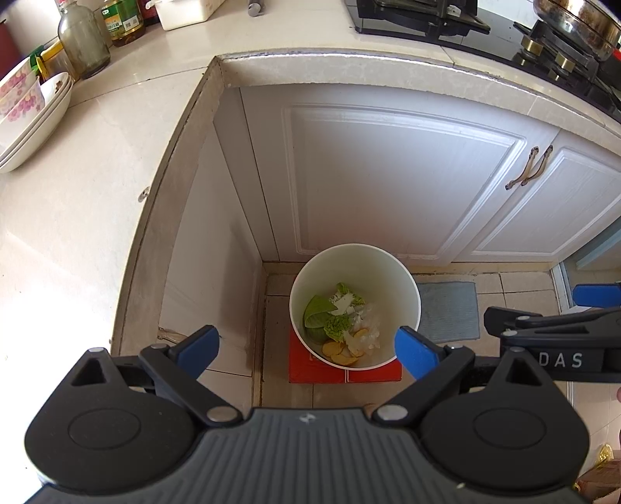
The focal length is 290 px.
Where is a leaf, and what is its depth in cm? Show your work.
Location: (318, 310)
Endpoints: (307, 327), (327, 299)
Span in the image = √((327 − 307)² + (327 − 299)²) = 34 px
Physical span ≈ 8.3 cm
Distance = focal length × physical span / span in the image = 290 × 8.3 / 34 = 70.8 cm
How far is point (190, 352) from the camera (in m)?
0.11
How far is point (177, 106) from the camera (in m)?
0.23
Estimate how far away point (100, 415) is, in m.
0.05
